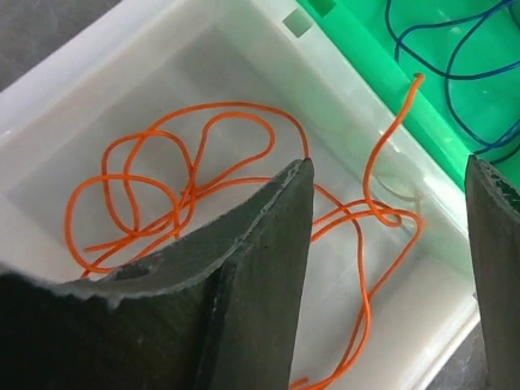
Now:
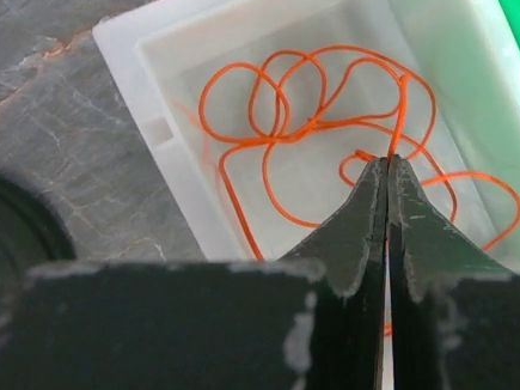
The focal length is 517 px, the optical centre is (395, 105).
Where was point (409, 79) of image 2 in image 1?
[273, 118]
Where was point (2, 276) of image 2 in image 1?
out of view
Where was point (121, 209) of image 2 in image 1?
out of view
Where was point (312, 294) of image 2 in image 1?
on the gripper
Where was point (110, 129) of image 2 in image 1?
out of view
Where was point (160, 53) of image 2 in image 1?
out of view
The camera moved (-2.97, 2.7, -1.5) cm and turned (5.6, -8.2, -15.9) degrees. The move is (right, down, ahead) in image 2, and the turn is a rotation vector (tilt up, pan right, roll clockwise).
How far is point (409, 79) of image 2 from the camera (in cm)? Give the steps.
In image 1: (273, 118)
Lens distortion: small
Without the rotation = (273, 118) rotated by (-5.6, 8.2, 15.9) degrees = (342, 144)
Parallax in x = 342 - 409 = -67 px
Pixels from centre = 342 - 395 = -53 px
Depth = (focal length * move right - pixels from centre * move ahead) / parallax = (517 * (-2.97) - (-53) * (-1.5)) / (-67) = (-1535.49 - 79.5) / (-67) = -1614.99 / (-67) = 24.1 cm
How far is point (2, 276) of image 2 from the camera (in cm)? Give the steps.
In image 1: out of view, so can't triangulate
Depth ≈ 19.0 cm
